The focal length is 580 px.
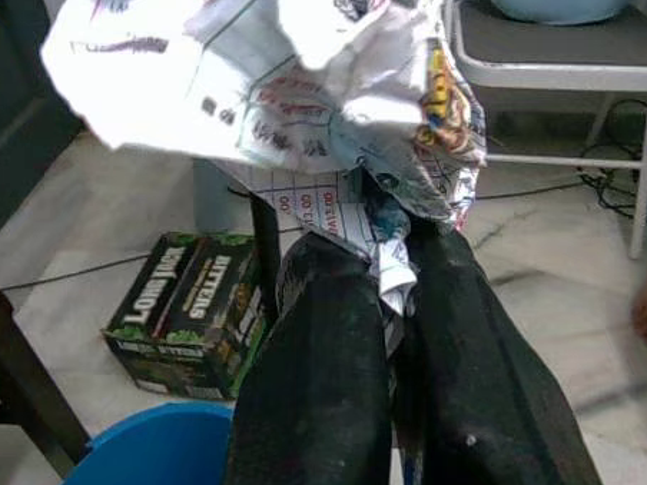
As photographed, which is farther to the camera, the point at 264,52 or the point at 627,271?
the point at 627,271

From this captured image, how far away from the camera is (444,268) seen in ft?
0.240

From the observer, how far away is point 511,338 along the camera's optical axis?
66mm

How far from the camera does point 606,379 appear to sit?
0.933m

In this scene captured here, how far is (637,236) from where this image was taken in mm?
1094

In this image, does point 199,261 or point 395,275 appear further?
point 199,261

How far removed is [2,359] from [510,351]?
626 millimetres

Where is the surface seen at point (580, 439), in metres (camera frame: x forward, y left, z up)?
(0.063, -0.027, -0.021)

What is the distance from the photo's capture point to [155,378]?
0.932 m

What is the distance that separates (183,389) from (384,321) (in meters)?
0.923

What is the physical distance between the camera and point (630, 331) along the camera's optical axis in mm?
997

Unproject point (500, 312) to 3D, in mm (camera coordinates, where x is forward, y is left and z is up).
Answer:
(69, -21, -8)

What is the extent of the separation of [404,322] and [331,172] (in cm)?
2.1

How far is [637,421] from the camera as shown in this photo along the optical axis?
2.903 ft

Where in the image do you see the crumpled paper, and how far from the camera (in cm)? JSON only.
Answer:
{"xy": [268, 43], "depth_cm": 6.6}

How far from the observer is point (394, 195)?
0.077 metres

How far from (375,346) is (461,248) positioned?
2.2cm
